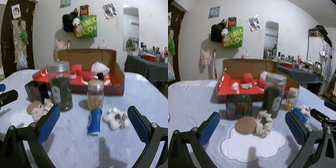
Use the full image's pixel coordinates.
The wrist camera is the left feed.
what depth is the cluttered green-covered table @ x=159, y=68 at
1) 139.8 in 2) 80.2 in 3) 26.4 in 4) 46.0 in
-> 3
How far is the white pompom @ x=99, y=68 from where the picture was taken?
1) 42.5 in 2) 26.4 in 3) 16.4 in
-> 3
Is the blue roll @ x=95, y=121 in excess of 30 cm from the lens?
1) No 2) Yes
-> 1
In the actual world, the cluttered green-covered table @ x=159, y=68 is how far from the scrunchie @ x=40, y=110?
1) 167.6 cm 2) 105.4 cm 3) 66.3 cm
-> 2
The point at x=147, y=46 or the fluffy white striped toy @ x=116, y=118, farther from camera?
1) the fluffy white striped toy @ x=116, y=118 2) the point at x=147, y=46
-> 2
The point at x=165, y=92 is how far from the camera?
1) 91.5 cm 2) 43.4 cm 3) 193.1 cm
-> 1
